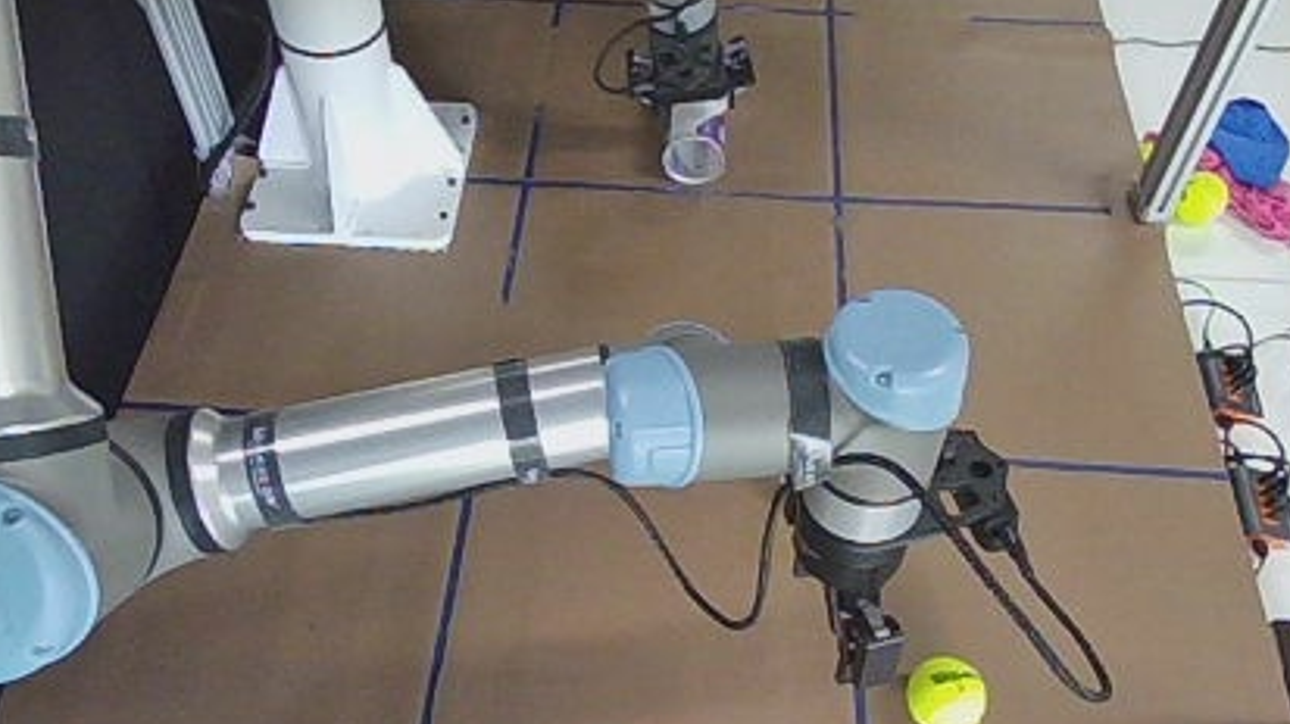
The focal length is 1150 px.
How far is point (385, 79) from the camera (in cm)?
133.7
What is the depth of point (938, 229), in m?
1.433
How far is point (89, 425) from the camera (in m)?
0.605
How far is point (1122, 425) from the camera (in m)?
1.258
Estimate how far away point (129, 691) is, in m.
1.078
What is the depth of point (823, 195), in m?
1.467
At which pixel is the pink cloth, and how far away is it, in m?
(1282, 207), 1.580 m
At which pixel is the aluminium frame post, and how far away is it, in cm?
(1247, 20), 120.1 cm
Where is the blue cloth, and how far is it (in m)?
(1250, 141), 1.647 m
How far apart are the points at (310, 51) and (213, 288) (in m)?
0.298
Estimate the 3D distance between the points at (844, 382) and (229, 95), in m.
1.084
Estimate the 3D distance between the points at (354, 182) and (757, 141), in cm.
52.2
